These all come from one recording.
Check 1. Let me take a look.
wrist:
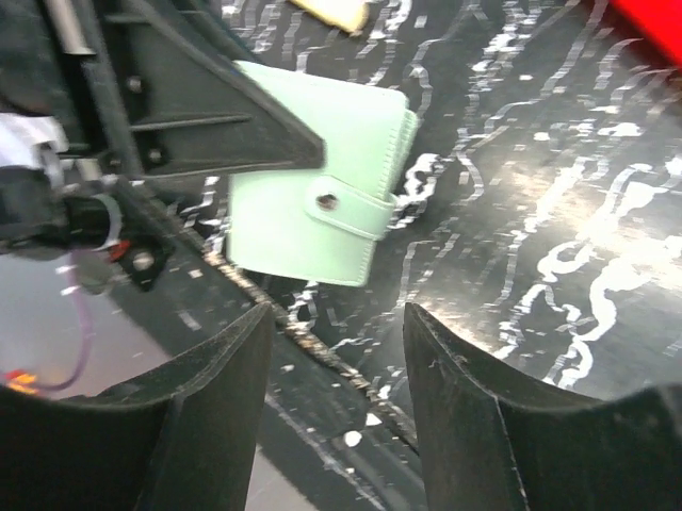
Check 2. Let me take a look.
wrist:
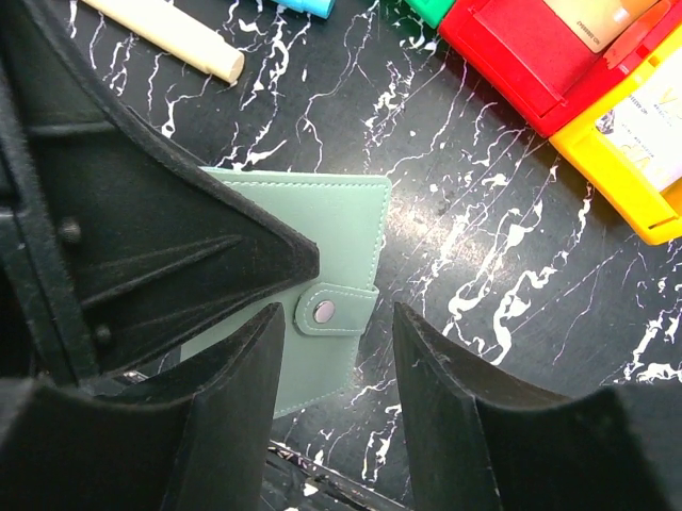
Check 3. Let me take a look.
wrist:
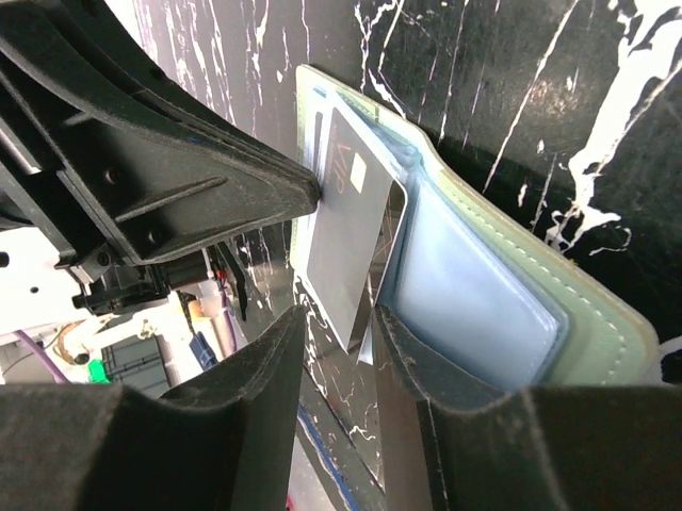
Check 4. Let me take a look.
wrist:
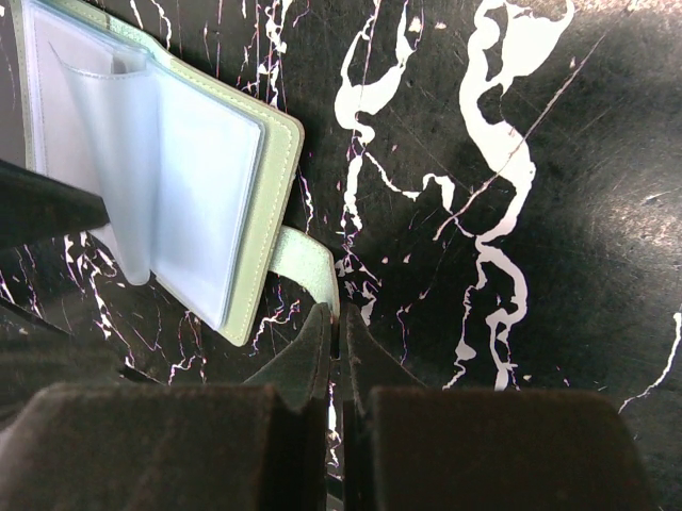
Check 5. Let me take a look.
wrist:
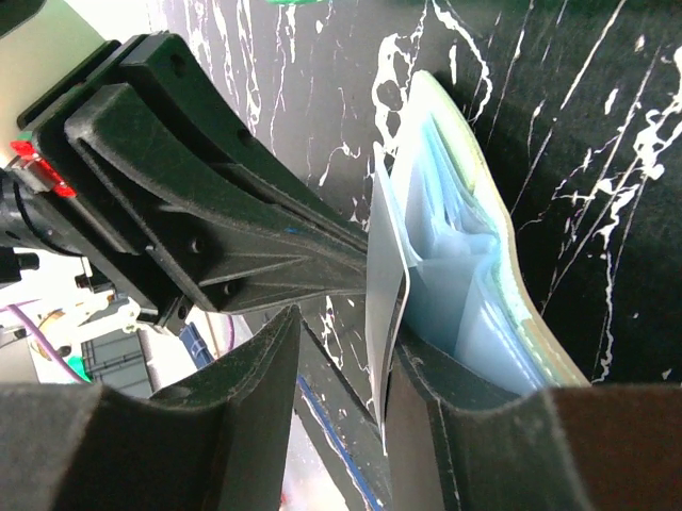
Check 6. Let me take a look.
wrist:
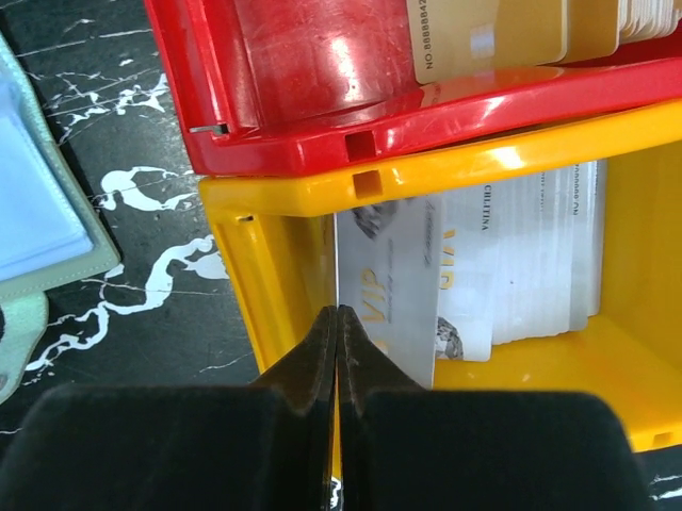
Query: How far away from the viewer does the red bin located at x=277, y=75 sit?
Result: 0.167 m
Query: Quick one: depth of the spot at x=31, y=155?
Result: 0.165 m
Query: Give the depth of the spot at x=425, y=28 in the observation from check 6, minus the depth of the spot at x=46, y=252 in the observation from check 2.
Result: 0.073 m
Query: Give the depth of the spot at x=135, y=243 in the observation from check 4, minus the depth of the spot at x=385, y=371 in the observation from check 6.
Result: 0.103 m
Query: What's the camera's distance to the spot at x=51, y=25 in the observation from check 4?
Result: 0.167 m
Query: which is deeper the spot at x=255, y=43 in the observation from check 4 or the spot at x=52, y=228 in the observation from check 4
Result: the spot at x=52, y=228 in the observation from check 4
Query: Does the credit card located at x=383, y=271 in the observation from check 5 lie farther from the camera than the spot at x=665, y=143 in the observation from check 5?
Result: yes
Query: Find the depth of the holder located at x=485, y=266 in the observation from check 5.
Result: 0.105 m
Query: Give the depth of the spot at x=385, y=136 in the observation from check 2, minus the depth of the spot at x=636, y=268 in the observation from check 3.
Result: 0.270 m
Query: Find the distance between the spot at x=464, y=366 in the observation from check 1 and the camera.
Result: 0.090 m
